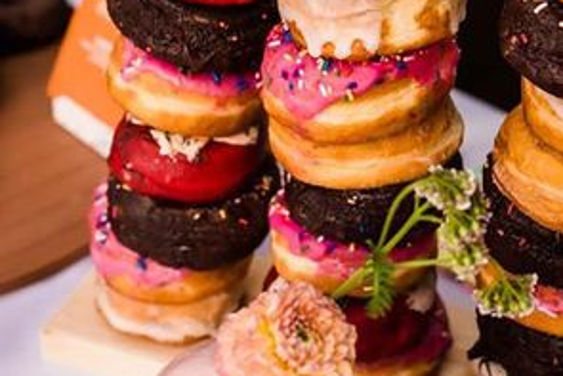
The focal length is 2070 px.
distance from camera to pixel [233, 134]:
101.6 cm
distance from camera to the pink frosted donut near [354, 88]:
92.3 cm
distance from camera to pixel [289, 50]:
93.7 cm
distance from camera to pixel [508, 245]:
95.0 cm
